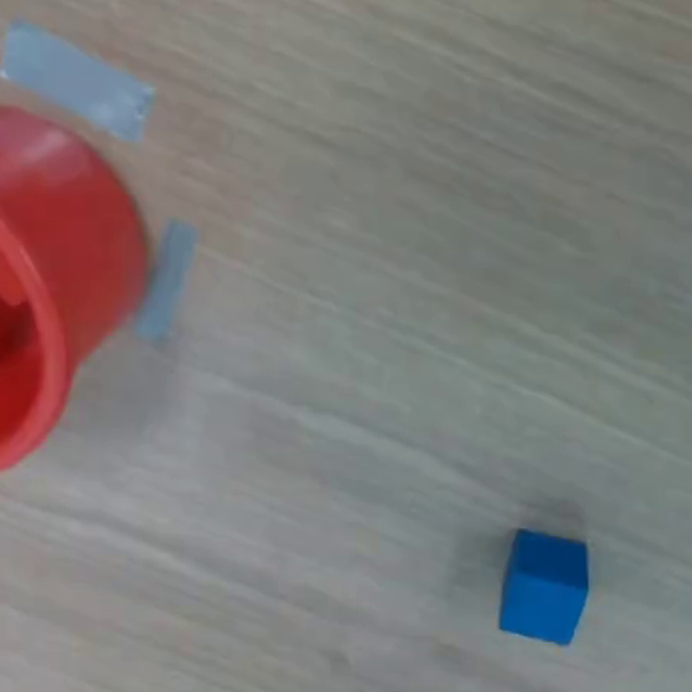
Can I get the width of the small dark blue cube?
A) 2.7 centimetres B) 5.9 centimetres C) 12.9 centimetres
A
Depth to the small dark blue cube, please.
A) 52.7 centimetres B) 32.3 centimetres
B
